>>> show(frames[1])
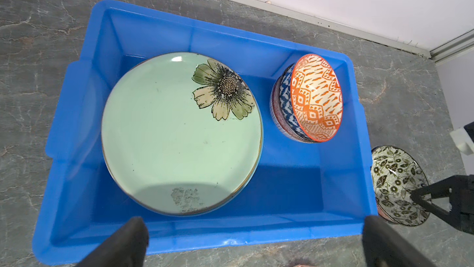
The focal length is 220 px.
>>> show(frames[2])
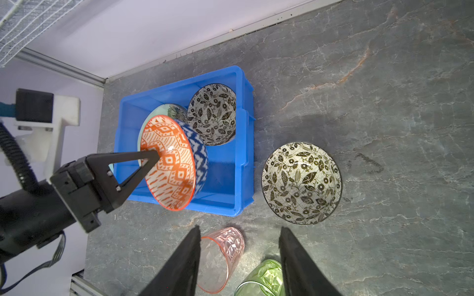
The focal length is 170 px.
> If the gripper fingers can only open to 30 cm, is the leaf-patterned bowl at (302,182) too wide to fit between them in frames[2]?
No
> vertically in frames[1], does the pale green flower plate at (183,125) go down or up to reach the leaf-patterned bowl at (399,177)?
down
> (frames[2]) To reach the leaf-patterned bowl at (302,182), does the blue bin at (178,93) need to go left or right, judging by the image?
right
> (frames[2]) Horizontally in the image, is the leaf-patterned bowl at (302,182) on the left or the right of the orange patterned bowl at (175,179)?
right
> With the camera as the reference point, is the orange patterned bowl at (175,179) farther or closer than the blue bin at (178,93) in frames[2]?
closer
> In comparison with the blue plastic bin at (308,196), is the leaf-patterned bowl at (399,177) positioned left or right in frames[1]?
right
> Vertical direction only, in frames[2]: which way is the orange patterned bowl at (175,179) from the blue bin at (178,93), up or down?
down
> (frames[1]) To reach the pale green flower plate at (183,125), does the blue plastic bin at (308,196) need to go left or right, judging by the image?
left
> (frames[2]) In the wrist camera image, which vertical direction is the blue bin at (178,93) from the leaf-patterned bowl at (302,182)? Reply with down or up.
up
